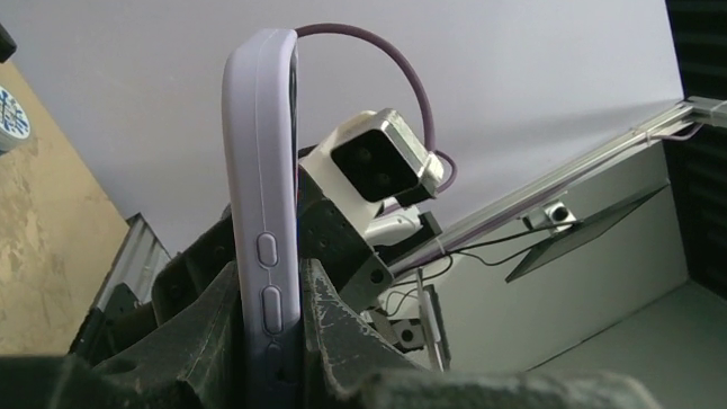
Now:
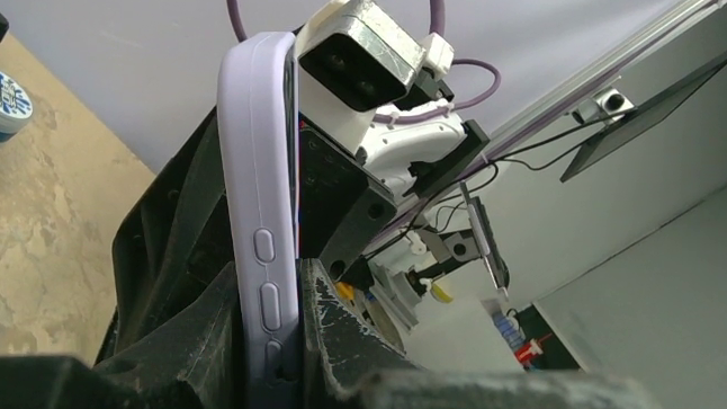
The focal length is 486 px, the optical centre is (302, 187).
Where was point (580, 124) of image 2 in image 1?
[529, 229]
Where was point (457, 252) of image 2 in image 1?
[404, 338]
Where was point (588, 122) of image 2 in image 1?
[536, 228]
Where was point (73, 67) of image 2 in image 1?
[62, 99]
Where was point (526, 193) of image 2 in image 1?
[463, 292]
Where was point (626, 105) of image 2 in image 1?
[570, 217]
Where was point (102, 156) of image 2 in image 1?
[76, 190]
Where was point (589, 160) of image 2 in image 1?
[535, 263]
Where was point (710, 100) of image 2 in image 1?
[630, 228]
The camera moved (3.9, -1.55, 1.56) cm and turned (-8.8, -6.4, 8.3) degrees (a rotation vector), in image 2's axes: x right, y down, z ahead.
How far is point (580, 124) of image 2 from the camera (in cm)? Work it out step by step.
Match in image 1: (529, 229)
Lens distortion: small
With the camera's turn undone = (529, 229) rotated by (8.8, 6.4, -8.3) degrees = (598, 115)
Shift in x = 598 - 580 = 18 px
Pixels from centre = 598 - 302 = 296 px
Depth = (focal length × move right - pixels from centre × move ahead) / shift = (486 × 3.9 - 296 × 1.56) / 18 = (1895.4 - 461.76) / 18 = 1433.64 / 18 = 79.6 cm
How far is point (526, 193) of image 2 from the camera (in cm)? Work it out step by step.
Match in image 1: (463, 292)
Lens distortion: small
With the camera's turn undone = (463, 292) rotated by (8.8, 6.4, -8.3) degrees = (531, 190)
Shift in x = 531 - 526 = 5 px, too small to triangulate
Depth ≈ 285.7 cm
